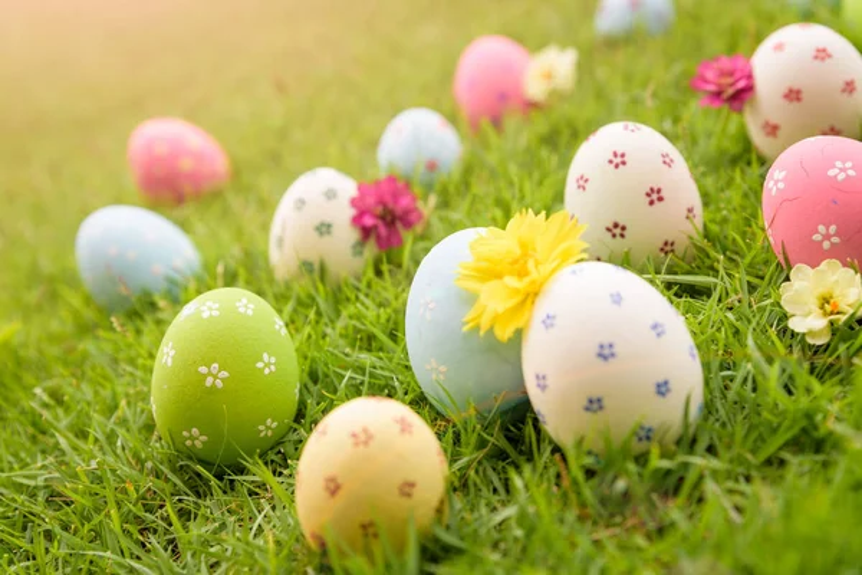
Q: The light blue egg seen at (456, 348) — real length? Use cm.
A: 5.0
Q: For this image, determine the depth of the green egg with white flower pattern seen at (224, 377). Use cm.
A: 36.0
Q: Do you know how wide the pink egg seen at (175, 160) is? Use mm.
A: 42
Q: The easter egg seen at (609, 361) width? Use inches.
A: 1.8
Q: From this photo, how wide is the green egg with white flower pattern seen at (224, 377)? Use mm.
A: 45
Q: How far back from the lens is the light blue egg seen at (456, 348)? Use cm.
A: 34.5
